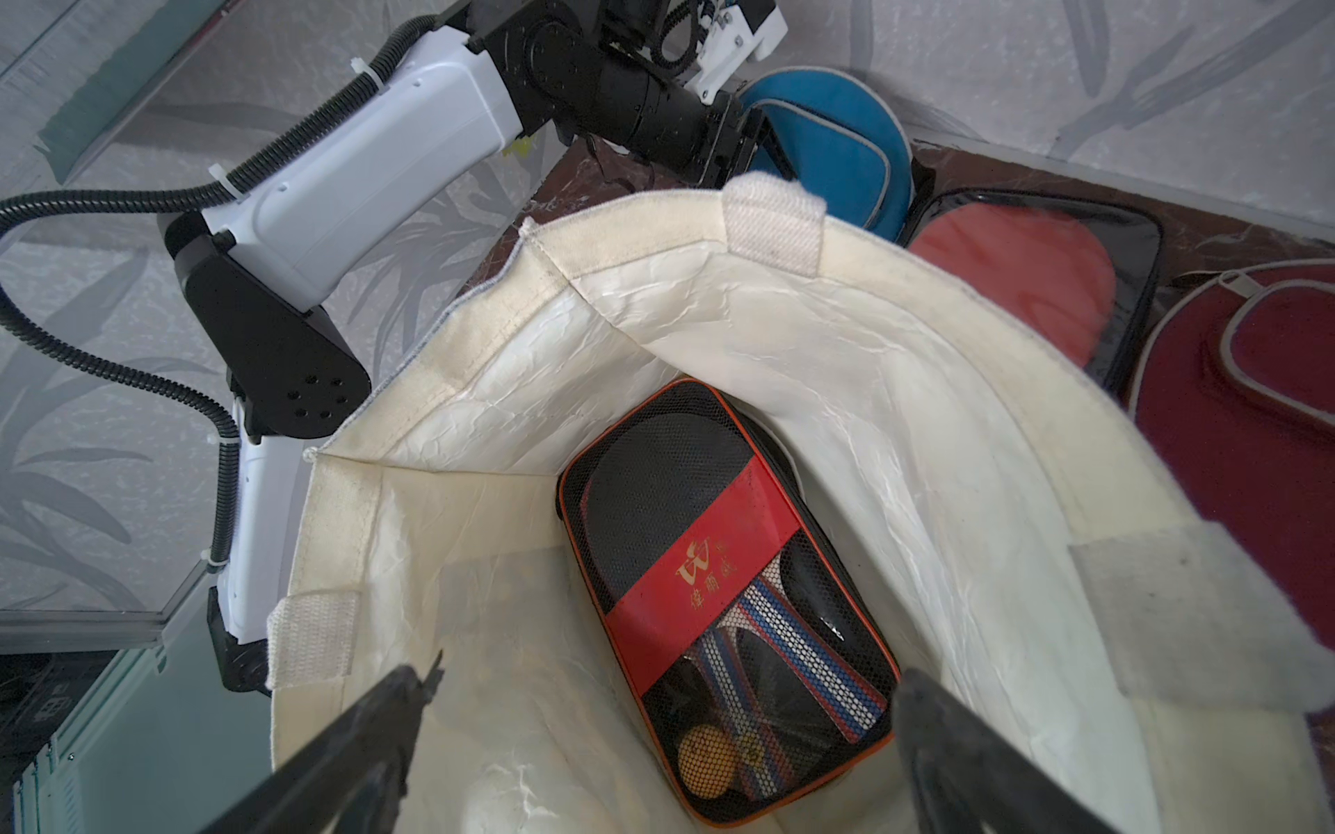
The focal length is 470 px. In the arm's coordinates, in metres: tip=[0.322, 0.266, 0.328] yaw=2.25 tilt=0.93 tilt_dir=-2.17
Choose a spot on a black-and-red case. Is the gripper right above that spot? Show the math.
Black-and-red case: pixel (758, 661)
Where the gripper would land: (789, 655)
Gap right in the picture ≈ -0.021 m
Gap up in the picture ≈ -0.004 m
Picture right, in the arm's axes = (cos(yaw), sin(yaw)) = (cos(2.25), sin(2.25)) = (-0.628, 0.778)
Picture up, in the arm's axes = (-sin(yaw), cos(yaw)) = (-0.778, -0.628)
Move = gap right · picture right + gap up · picture up = -0.021 · (-0.628, 0.778) + (-0.004) · (-0.778, -0.628) = (0.016, -0.014) m
Goal = tip + move = (0.322, 0.266) + (0.016, -0.014) = (0.338, 0.252) m
Length of the move = √(0.016² + (-0.014)²) = 0.021 m
Lined up (within 0.02 m)? 0.021 ≥ 0.02, so no
